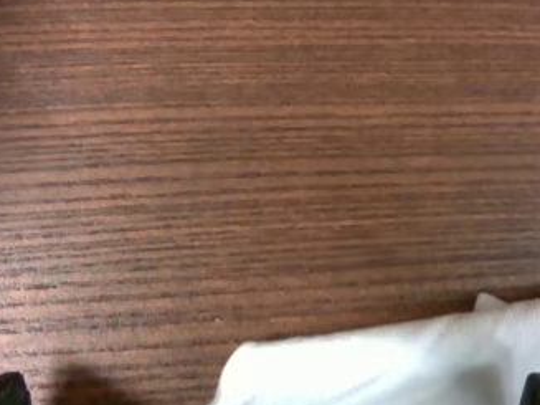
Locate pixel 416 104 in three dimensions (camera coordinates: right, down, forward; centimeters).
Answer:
(3.5, -2.3, 12.6)

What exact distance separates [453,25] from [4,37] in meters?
0.11

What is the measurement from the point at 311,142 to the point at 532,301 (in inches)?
2.40

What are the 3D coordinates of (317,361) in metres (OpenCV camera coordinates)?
(0.010, 0.032, 0.108)

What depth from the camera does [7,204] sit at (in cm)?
11.6

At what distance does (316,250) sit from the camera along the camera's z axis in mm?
117

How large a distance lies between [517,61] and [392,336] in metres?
0.07

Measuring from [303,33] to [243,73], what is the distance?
1.7 centimetres

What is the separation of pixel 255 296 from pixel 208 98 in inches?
1.81

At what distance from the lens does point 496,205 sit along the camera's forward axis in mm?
122

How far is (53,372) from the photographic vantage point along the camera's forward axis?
10.9 cm

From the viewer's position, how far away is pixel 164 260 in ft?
0.38

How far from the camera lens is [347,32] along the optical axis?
12.8 cm

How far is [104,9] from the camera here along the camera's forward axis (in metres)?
0.13

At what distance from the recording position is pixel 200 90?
0.405ft

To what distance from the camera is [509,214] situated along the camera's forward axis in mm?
121

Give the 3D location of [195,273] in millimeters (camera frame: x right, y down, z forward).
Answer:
(-16, 15, 115)
